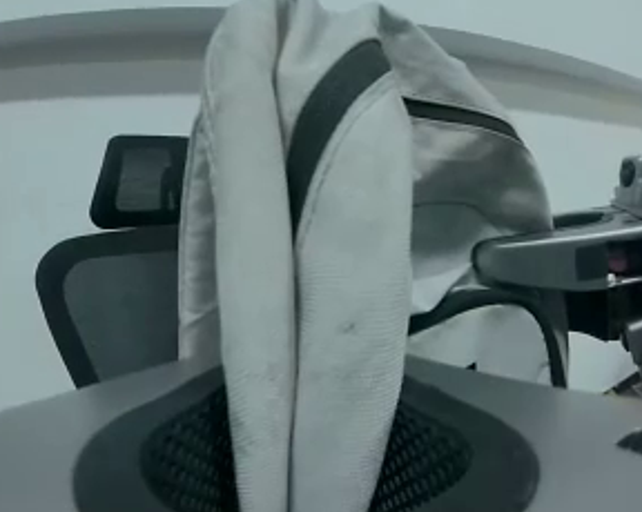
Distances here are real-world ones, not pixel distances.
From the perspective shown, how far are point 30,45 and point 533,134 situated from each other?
1463mm

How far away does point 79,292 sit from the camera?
452mm

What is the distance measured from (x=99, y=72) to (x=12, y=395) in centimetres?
92.8

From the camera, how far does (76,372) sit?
436mm

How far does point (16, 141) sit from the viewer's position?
0.612 metres

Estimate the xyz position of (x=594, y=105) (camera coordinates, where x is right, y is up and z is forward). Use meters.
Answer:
(1.026, 0.500, 0.985)

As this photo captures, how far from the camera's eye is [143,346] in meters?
0.526

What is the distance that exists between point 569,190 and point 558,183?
0.065 metres

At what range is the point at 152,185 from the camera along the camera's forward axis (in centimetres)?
54.1

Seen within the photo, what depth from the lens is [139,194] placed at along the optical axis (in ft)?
1.698

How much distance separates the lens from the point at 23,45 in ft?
1.785

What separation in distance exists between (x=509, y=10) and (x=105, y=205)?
1059mm

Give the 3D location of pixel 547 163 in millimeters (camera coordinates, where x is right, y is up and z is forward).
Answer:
(733, 267, 956)

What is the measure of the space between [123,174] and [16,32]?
1.727ft

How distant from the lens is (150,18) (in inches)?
21.73

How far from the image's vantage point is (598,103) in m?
0.991

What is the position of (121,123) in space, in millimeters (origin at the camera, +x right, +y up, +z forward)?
(-476, 303, 674)
